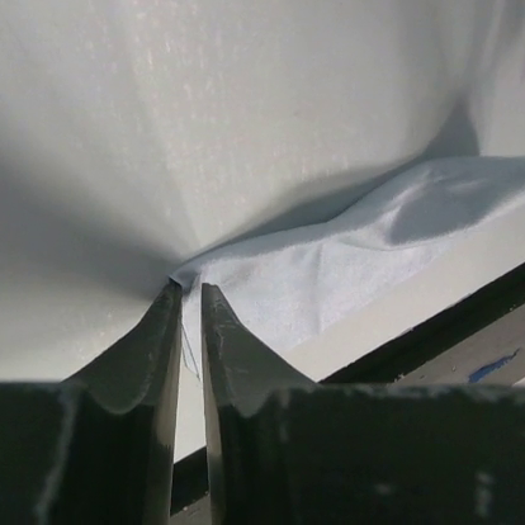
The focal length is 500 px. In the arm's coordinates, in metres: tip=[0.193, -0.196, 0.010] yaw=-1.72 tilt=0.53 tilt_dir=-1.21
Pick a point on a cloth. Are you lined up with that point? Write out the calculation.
Cloth: at (289, 283)
Spot straight below the gripper: (186, 280)
Error right in the image: about 0.041 m
Error up in the image: about -0.019 m
Image right, in the arm's axes = (cos(yaw), sin(yaw)) = (cos(-1.72), sin(-1.72)) = (-0.149, -0.989)
Image up, in the arm's axes = (-sin(yaw), cos(yaw)) = (0.989, -0.149)
Move = error right * image right + error up * image up = 0.041 * (-0.149, -0.989) + (-0.019) * (0.989, -0.149) = (-0.025, -0.038) m
New position = tip + move = (0.193, -0.196) + (-0.025, -0.038) = (0.168, -0.234) m
Length of the move = sqrt((-0.025)^2 + (-0.038)^2) = 0.045 m
Lined up (within 0.02 m)? 0.045 >= 0.02, so no
